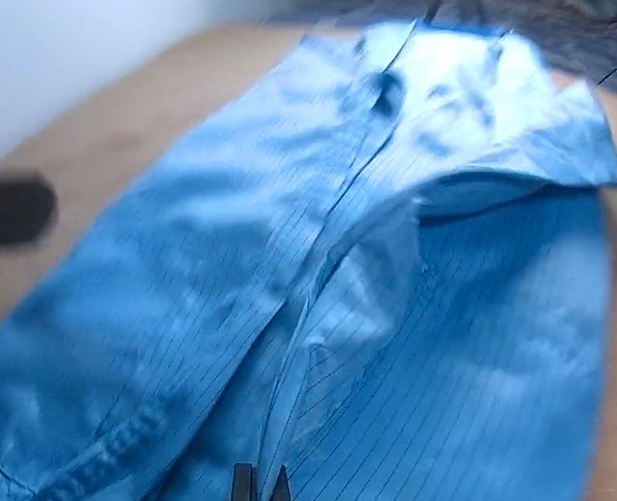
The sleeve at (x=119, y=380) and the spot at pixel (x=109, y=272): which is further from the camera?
spot at pixel (x=109, y=272)
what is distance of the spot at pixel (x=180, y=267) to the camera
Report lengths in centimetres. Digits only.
21.3
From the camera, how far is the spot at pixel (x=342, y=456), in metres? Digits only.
0.141
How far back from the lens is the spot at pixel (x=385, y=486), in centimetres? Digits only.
13.2
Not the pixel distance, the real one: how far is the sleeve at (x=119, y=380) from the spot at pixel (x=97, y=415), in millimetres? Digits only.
19
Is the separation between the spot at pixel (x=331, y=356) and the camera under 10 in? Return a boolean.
True
